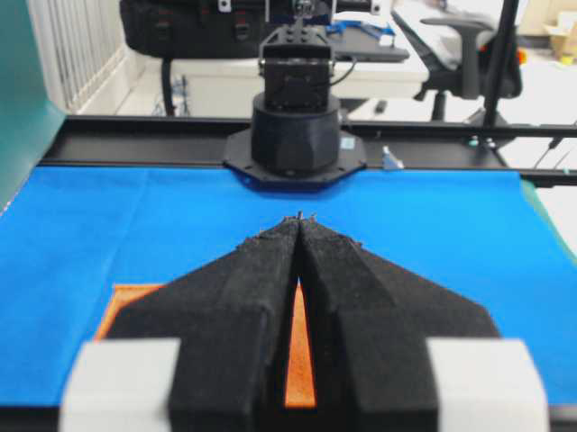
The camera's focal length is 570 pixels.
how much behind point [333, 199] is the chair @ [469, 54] 61.8 centimeters
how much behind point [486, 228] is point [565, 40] 300.4 centimeters
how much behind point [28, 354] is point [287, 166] 24.5 centimeters
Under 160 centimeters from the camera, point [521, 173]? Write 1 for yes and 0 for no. 1
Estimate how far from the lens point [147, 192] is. 77.7 centimeters
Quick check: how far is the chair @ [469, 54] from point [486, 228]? 81.3 centimeters
